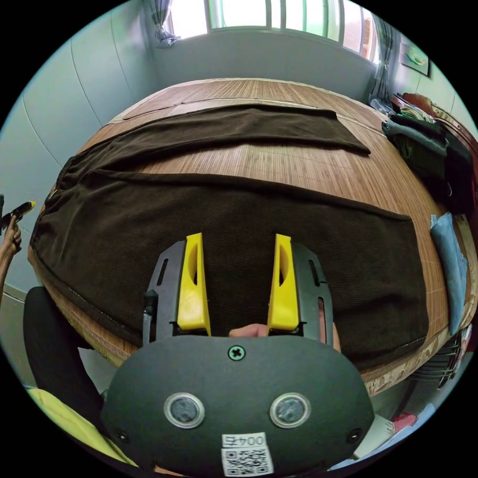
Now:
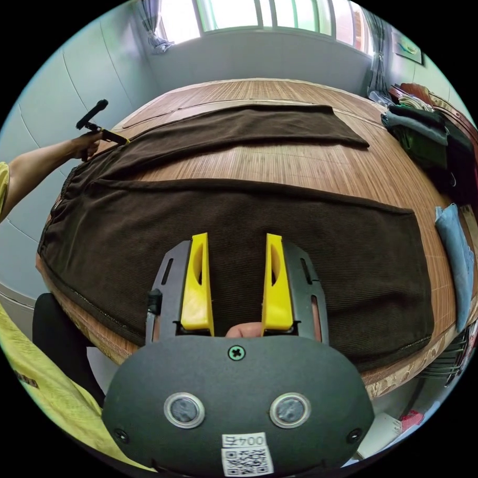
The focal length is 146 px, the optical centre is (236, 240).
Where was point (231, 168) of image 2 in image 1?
[238, 165]
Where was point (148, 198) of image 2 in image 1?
[150, 191]
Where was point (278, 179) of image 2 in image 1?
[284, 179]
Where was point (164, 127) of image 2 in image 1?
[167, 120]
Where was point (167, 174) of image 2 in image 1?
[170, 167]
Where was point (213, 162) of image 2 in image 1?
[219, 159]
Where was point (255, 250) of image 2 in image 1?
[263, 249]
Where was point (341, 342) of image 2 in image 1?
[345, 340]
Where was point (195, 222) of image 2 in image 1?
[202, 218]
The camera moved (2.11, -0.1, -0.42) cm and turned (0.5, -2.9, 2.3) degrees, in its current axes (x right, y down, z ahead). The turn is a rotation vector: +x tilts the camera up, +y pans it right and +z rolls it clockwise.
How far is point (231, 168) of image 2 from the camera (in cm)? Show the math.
Same point in image 1: (238, 165)
Lens distortion: too large to triangulate
Depth ≈ 27.6 cm
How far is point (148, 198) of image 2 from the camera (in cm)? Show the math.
Same point in image 1: (150, 191)
Lens distortion: too large to triangulate
Depth ≈ 25.3 cm
